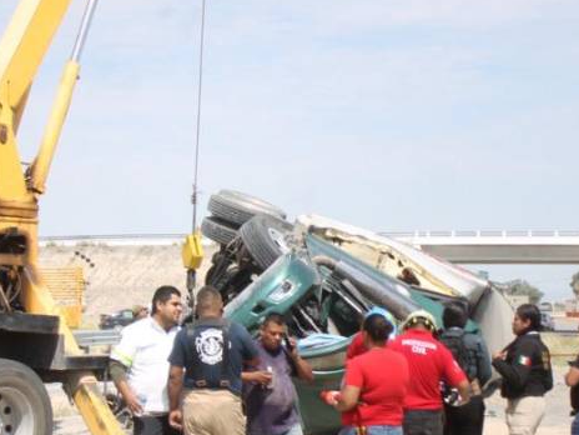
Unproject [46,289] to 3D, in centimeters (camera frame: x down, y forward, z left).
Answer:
(69, 1264, 234)

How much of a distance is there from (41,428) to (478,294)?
28.7 ft

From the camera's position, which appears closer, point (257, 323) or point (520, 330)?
point (520, 330)

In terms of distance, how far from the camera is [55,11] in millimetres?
13709

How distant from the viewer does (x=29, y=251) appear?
12.6 meters

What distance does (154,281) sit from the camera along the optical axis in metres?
73.1

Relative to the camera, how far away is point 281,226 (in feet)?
60.5

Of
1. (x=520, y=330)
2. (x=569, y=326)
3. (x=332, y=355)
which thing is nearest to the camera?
(x=520, y=330)

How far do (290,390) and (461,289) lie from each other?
8920 millimetres

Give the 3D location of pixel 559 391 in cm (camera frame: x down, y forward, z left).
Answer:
(318, 2475, -488)

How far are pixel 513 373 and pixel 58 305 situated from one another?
183 inches

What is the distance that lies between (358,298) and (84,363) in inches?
211

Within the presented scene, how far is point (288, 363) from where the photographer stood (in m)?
10.1

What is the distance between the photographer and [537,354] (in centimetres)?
1021

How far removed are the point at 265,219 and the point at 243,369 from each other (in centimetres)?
858

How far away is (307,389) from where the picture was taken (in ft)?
49.8

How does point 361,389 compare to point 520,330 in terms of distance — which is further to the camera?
point 520,330

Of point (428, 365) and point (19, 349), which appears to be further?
point (19, 349)

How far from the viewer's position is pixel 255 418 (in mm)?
9863

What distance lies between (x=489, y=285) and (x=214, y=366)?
11.0m

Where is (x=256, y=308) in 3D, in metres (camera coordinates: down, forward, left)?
(1.07, 15.72, 0.39)

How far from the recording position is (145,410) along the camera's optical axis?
9.44 m

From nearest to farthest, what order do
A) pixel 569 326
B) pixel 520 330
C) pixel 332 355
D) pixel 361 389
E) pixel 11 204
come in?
pixel 361 389 → pixel 520 330 → pixel 11 204 → pixel 332 355 → pixel 569 326
